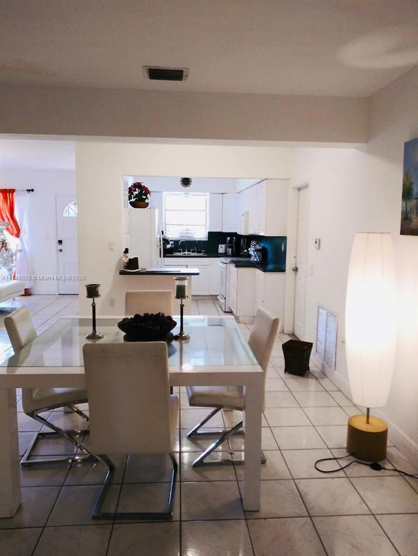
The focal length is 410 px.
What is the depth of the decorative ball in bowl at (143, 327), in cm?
245.3
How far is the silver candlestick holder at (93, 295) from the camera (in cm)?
253.5
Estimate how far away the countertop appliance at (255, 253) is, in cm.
680.1
